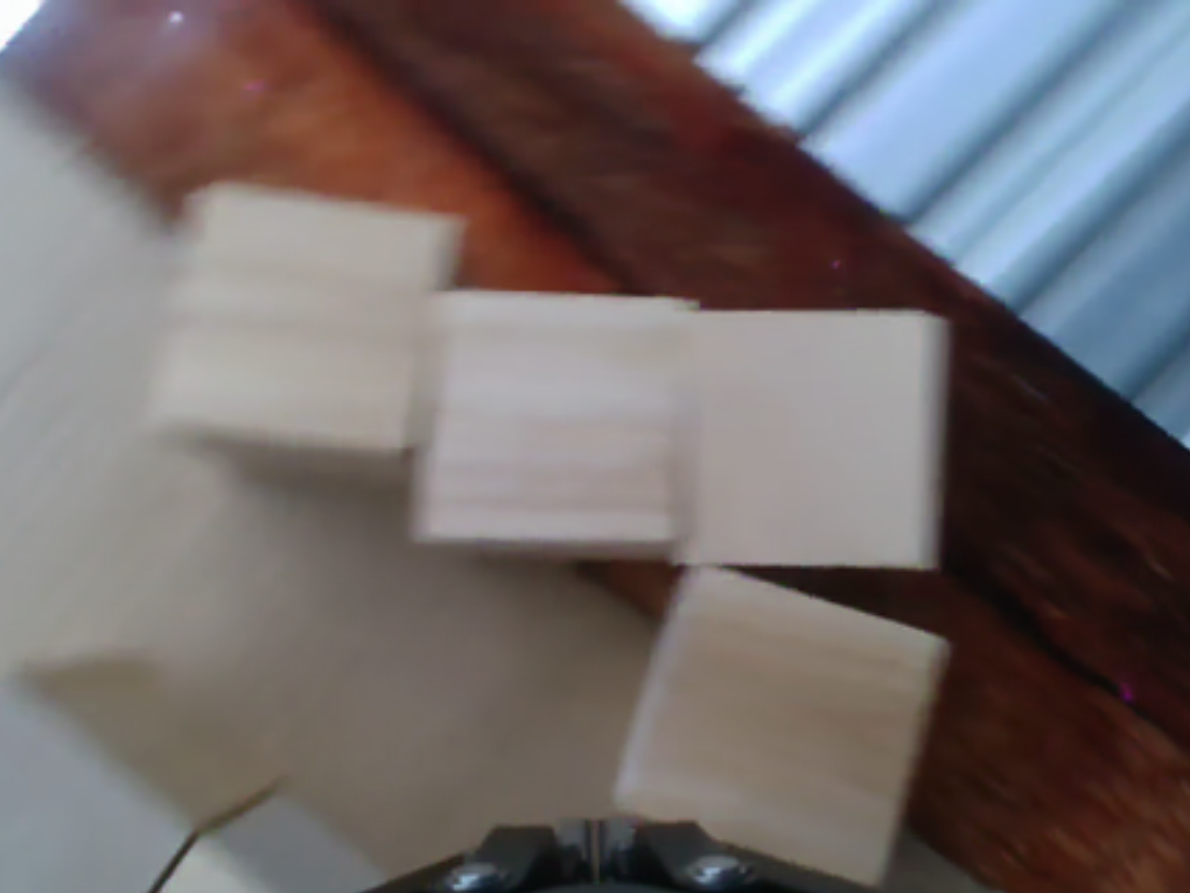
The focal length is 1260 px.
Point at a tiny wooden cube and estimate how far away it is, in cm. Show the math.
Location: (550, 457)
Endpoints: (544, 550), (560, 296)
Span in the image = sqrt((560 - 544)^2 + (550 - 296)^2) = 255 px
True span: about 6.0 cm
Depth = focal length * true span / span in the image = 1260 * 6.0 / 255 = 29.6 cm
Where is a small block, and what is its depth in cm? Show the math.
Location: (793, 684)
Endpoints: (648, 682), (913, 763)
Span in the image = sqrt((913 - 648)^2 + (763 - 682)^2) = 277 px
True span: about 6.2 cm
Depth = focal length * true span / span in the image = 1260 * 6.2 / 277 = 28.2 cm
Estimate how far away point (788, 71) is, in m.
0.361
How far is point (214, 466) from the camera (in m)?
0.355
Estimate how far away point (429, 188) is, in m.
0.363
